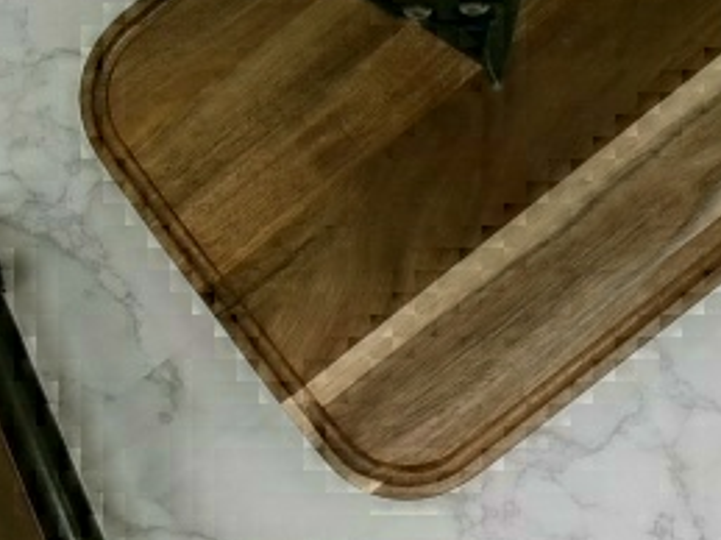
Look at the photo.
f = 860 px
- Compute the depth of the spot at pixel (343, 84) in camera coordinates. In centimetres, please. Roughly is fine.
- Close to 46 centimetres.
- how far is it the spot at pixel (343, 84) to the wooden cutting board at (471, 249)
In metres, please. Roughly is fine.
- They're about 0.11 metres apart.
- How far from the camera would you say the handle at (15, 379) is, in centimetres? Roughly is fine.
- 41 centimetres.
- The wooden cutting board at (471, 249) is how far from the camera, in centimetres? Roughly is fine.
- I'd estimate 43 centimetres.
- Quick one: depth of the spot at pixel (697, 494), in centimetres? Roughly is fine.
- The camera is 41 centimetres from the spot at pixel (697, 494).
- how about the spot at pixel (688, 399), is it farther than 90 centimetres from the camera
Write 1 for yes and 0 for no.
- 0
